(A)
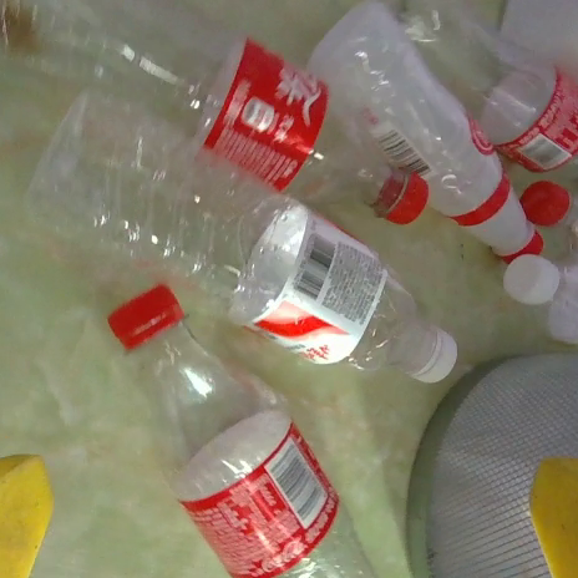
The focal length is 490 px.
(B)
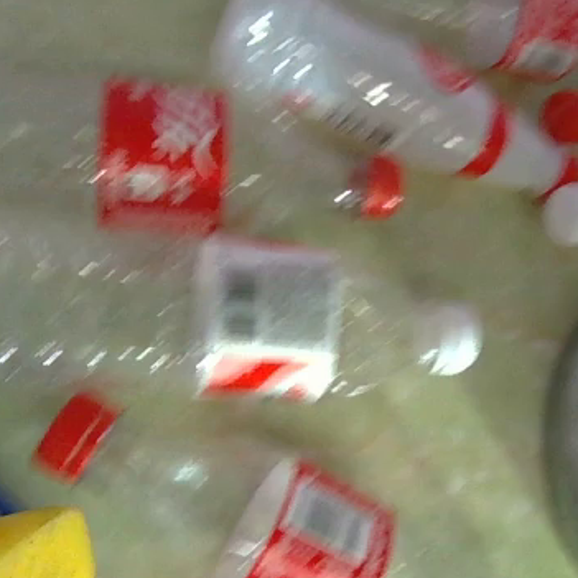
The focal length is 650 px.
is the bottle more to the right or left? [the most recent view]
right
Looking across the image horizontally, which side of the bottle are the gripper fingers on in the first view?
right
